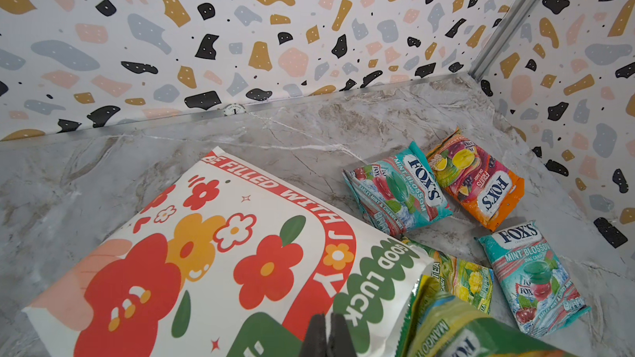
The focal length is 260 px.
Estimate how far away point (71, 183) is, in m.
0.370
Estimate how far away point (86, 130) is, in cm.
42.7
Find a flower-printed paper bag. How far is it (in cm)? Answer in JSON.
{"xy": [175, 318], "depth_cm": 15.6}
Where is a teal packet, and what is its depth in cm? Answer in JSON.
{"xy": [397, 192], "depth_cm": 41.3}
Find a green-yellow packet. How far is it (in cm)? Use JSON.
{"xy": [466, 279], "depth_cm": 37.7}
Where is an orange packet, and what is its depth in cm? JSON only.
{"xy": [473, 176], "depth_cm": 46.1}
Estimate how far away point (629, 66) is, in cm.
46.4
